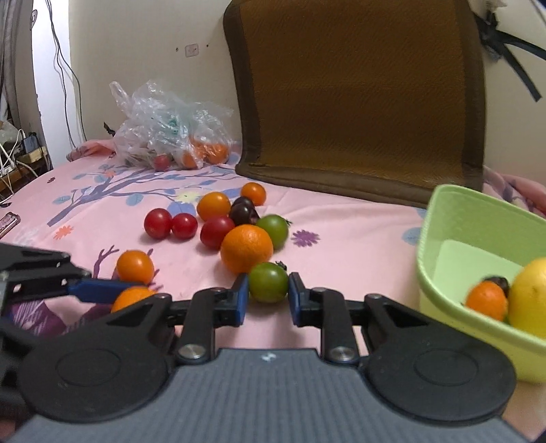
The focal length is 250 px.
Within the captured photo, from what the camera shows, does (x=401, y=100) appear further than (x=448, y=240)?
Yes

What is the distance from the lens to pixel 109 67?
1.608 ft

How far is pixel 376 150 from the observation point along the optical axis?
0.325 metres

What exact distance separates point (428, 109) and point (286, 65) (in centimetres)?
21.2

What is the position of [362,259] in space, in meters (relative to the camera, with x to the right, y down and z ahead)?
(0.078, 0.033, 0.196)

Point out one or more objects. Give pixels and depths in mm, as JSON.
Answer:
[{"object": "small switch plate", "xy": [191, 50], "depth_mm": 387}, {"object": "brown woven cushion", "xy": [355, 91], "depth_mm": 303}, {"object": "cream wall", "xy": [143, 37], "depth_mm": 407}, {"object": "pink sheet", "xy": [347, 234], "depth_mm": 226}, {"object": "crumpled plastic bag", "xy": [163, 133], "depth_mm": 402}]

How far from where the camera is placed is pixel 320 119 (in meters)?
0.345

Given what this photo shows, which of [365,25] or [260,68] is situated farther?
[260,68]

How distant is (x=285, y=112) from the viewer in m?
0.367

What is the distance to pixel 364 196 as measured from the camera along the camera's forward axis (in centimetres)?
29.9

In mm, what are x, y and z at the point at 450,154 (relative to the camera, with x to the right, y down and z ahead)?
(253, -88, 277)

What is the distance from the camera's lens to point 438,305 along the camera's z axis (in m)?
0.091

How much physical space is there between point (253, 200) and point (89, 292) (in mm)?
185

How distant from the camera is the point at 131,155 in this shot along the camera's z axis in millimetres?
429

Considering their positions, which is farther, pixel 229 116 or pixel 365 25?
pixel 229 116

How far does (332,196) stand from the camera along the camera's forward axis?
0.994 feet

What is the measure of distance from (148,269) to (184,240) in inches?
2.32

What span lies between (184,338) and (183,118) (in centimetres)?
44.2
